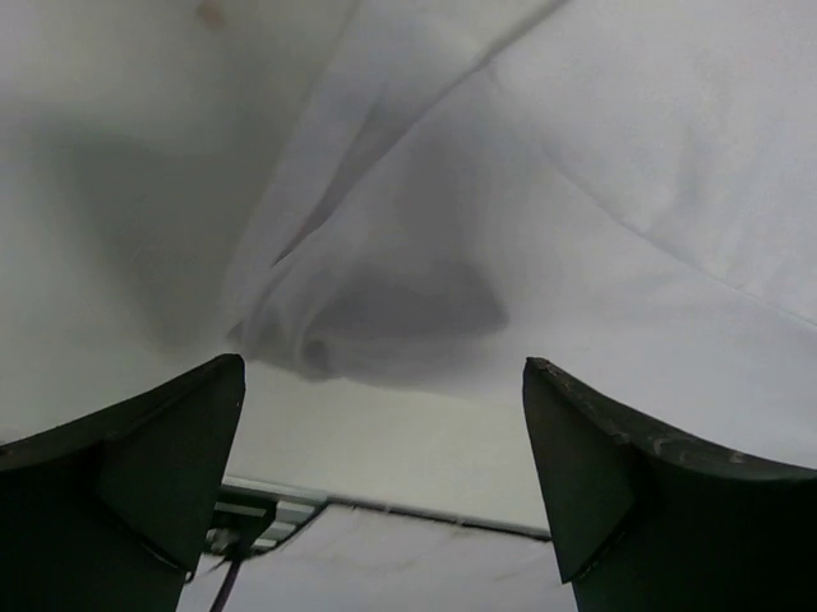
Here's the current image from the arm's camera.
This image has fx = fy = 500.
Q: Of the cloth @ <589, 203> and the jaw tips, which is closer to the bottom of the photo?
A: The jaw tips
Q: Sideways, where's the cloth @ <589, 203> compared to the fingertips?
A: Right: 0.06 meters
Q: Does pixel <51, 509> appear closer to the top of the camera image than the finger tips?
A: No
